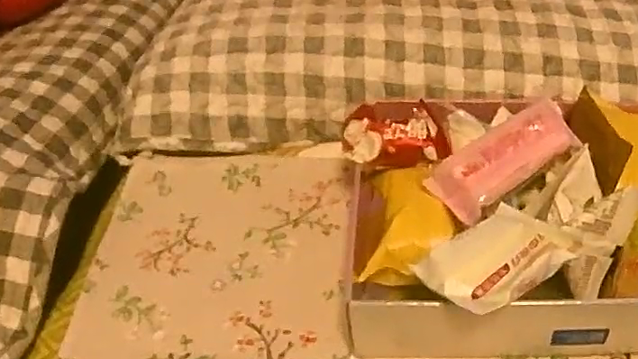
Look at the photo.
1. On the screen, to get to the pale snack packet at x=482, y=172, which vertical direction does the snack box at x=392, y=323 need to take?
up
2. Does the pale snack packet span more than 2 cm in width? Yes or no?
yes
